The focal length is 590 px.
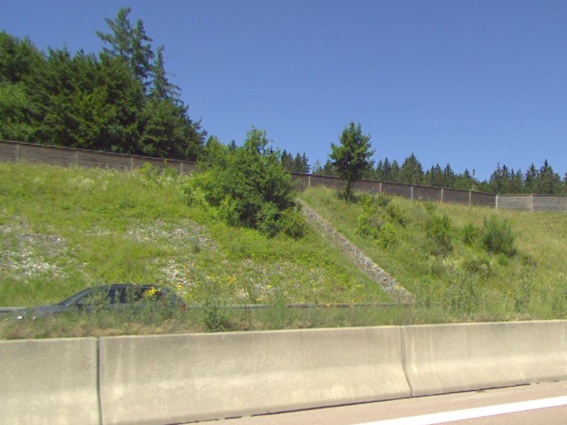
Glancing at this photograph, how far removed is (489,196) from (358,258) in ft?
102

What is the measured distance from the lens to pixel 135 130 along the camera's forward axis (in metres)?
60.3

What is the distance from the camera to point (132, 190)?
4065cm

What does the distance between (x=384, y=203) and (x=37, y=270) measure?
96.1 feet

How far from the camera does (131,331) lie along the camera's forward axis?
588cm

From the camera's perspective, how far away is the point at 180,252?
34239mm

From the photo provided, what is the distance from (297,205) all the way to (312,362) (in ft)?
120

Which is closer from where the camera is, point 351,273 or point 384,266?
point 351,273

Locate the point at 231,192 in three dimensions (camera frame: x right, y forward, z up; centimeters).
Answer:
(-350, 4166, 125)

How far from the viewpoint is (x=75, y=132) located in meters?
56.3

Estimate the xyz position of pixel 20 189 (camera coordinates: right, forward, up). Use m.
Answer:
(-15.93, 37.70, 1.29)

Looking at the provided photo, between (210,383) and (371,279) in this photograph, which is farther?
(371,279)

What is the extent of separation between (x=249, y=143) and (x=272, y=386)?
36.7 meters

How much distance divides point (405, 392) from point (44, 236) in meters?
29.5

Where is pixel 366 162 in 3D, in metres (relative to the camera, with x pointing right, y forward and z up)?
(7.07, 50.14, 4.04)

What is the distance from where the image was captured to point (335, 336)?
6656 millimetres

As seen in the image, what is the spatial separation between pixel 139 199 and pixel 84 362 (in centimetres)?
3524

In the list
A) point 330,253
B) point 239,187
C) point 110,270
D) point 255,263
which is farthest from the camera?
point 239,187

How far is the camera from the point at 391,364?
6922mm

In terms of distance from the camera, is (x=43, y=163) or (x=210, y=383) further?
(x=43, y=163)

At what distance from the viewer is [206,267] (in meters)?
33.1

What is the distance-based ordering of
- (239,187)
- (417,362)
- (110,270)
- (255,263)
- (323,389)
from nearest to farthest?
(323,389) → (417,362) → (110,270) → (255,263) → (239,187)

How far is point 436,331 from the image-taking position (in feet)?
24.0
